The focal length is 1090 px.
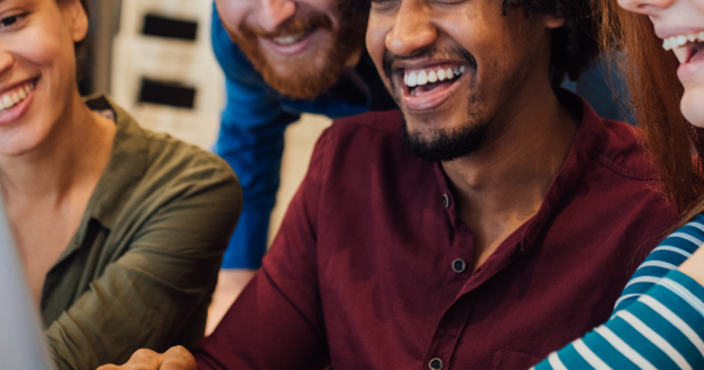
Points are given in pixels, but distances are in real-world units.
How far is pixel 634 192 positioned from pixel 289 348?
50 centimetres

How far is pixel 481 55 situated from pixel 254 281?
1.47 ft

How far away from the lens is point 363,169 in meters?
1.53

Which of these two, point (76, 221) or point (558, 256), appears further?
point (76, 221)

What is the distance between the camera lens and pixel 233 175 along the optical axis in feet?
5.61

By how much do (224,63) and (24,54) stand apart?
2.64 ft

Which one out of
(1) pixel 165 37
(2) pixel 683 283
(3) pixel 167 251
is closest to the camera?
(2) pixel 683 283

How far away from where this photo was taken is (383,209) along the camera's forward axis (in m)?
1.46

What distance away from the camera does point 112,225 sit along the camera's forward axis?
5.37 feet

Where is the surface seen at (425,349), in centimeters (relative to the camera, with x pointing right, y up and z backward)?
(9, -20, -134)

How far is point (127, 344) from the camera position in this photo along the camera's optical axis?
1.49 meters

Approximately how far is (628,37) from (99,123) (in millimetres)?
958

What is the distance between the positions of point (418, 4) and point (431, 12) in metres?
0.02

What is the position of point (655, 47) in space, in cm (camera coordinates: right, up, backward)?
(33, 15, -117)

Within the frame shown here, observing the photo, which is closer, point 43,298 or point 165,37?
point 43,298

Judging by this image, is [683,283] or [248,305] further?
[248,305]

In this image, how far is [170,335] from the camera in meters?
1.56

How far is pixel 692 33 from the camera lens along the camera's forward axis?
1.00 m

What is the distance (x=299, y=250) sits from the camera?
4.98ft

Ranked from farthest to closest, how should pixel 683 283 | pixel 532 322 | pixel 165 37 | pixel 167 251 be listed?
pixel 165 37, pixel 167 251, pixel 532 322, pixel 683 283

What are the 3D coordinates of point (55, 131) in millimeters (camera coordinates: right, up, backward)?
(-470, 85, -1734)

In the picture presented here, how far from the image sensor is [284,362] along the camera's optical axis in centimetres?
146

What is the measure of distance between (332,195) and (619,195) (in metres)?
0.40
